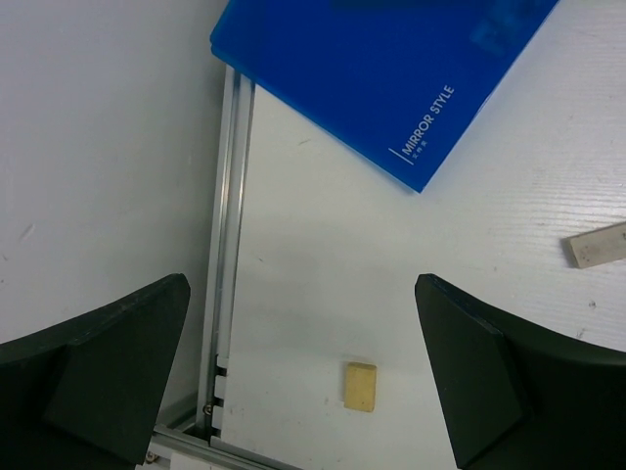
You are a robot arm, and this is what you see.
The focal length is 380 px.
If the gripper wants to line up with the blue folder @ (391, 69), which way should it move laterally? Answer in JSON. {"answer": "right"}
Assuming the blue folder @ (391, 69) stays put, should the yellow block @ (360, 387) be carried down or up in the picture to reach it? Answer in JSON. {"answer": "up"}
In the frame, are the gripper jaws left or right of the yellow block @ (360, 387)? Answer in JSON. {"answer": "left"}
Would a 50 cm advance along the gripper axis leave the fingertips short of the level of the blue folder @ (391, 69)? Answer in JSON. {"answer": false}
